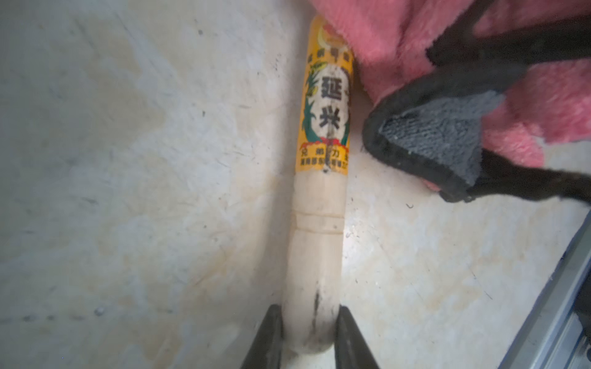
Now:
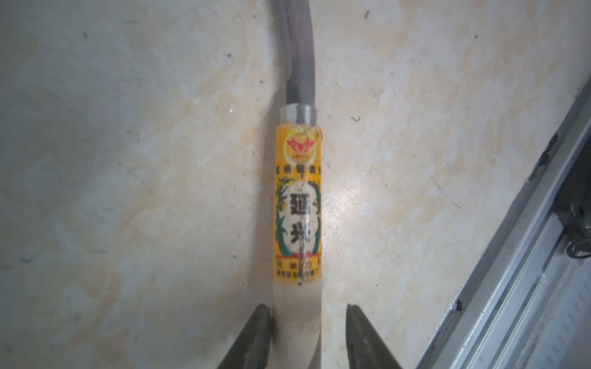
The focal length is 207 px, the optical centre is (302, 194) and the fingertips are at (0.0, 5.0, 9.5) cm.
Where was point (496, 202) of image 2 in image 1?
[523, 296]
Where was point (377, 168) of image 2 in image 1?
[423, 253]
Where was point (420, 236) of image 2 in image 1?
[454, 324]
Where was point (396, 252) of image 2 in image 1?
[432, 338]
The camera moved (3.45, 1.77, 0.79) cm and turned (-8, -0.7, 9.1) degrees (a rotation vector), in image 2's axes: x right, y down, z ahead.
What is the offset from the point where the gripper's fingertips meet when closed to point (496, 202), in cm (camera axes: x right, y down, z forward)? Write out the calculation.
Match in image 1: (523, 296)
Lens distortion: small
Without the rotation = (523, 296) rotated by (8, 0.7, -9.1) degrees = (529, 229)
Shift in x = 529 - 496 = 33 px
Pixels from centre = 529 - 302 = 227 px
Depth = (focal length * move right - pixels from centre * move ahead) / shift = (207 * 3.45 - 227 * 0.79) / 33 = (714.15 - 179.33) / 33 = 534.82 / 33 = 16.2 cm
Right of the camera ~ 15.3 cm
Down from the camera ~ 0.5 cm
Offset = (right, down, depth) - fingertips = (15.3, 0.5, 16.2) - (0.0, 5.0, 9.5) = (15.3, -4.5, 6.7) cm
Is that point where the fingertips would close? no
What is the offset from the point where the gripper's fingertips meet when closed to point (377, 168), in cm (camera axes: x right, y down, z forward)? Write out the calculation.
Match in image 1: (423, 253)
Lens distortion: small
Without the rotation = (423, 253) rotated by (8, 0.7, -9.1) degrees = (429, 204)
Shift in x = 429 - 377 = 52 px
Pixels from centre = 429 - 302 = 127 px
Depth = (focal length * move right - pixels from centre * move ahead) / shift = (207 * 3.45 - 127 * 0.79) / 52 = (714.15 - 100.33) / 52 = 613.82 / 52 = 11.8 cm
Right of the camera = (x - centre x) * depth / focal length = (377 - 302) * 11.8 / 207 = 4.3 cm
Down from the camera = (y - centre y) * depth / focal length = (168 - 194) * 11.8 / 207 = -1.5 cm
Offset = (right, down, depth) - fingertips = (4.3, -1.5, 11.8) - (0.0, 5.0, 9.5) = (4.3, -6.5, 2.3) cm
Is that point where the fingertips would close? no
